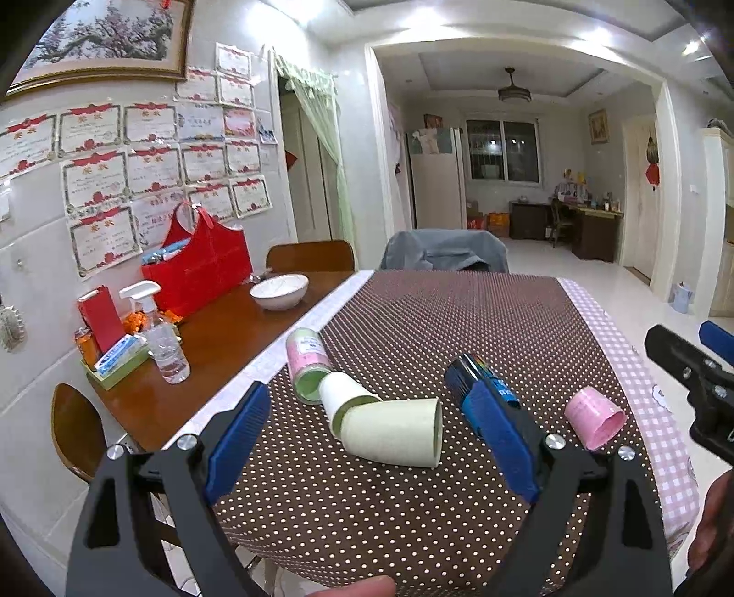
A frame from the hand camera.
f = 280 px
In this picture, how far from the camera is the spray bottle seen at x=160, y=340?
0.449 metres
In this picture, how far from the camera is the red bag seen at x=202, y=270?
0.840 metres
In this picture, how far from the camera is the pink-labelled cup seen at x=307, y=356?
0.415 metres
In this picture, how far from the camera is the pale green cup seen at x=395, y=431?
0.258 metres
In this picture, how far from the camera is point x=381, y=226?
2.510 metres
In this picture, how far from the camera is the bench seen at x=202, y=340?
0.636 metres
